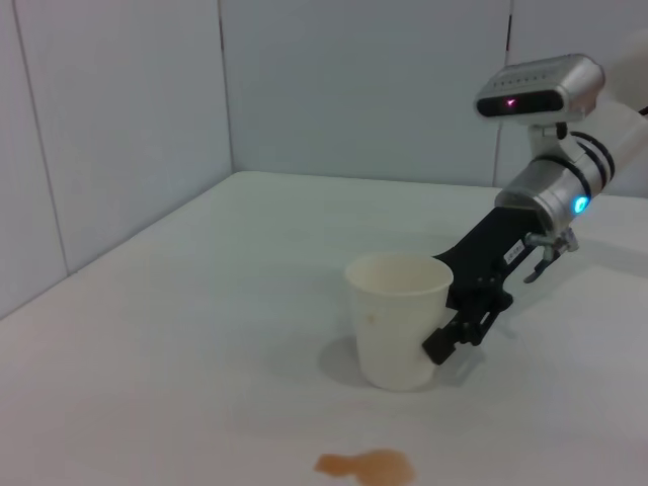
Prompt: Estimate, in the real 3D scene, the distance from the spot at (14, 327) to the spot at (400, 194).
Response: 0.512 m.

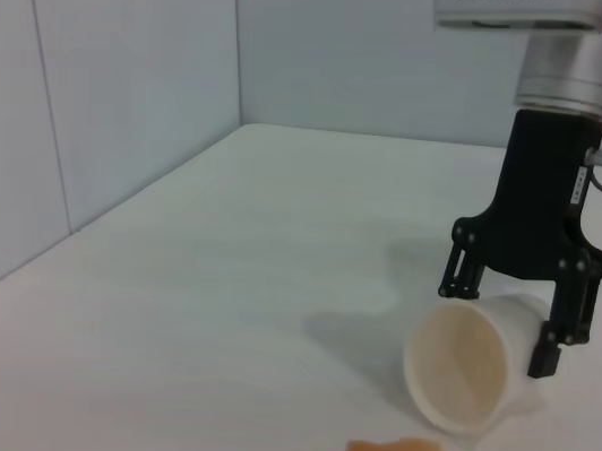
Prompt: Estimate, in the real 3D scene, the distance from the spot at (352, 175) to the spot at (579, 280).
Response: 0.436 m.

